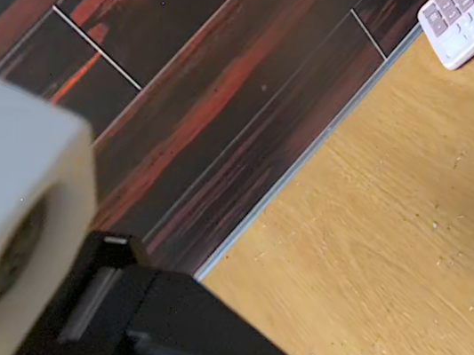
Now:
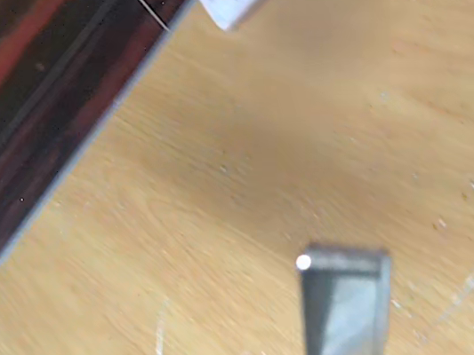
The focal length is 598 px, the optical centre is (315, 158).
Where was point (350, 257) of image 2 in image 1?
moved
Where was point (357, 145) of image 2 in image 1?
out of view
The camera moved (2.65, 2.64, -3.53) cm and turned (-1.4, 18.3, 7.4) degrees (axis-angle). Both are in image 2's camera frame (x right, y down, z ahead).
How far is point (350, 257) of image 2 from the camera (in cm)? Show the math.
Match in image 1: it moved, so can't triangulate
Estimated depth ≈ 7.1 cm
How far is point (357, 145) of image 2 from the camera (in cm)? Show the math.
Match in image 1: out of view, so can't triangulate
Estimated depth ≈ 46.8 cm
